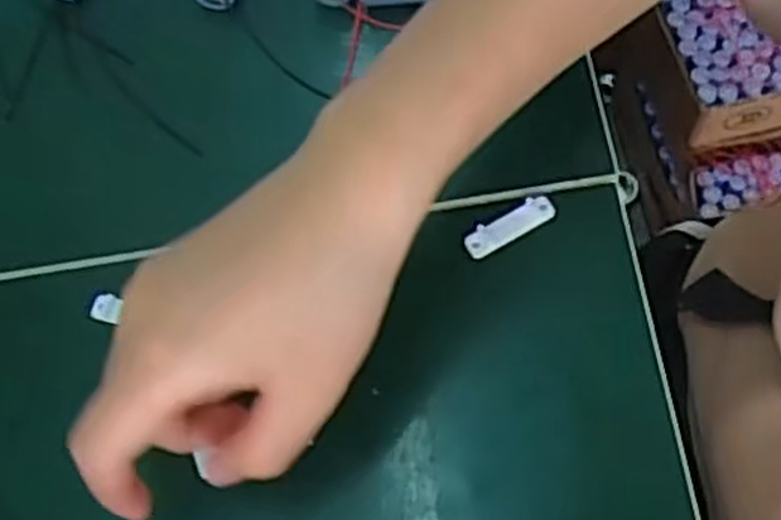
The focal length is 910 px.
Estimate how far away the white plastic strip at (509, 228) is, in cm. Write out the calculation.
Opposite edges: (466, 251), (551, 202)
Actual size ≈ 3.8 cm
Apparent size = √((551 - 466)² + (251 - 202)²) = 98 px
Distance from the camera = focal length × actual size / apparent size = 910 × 3.8 / 98 = 35.3 cm
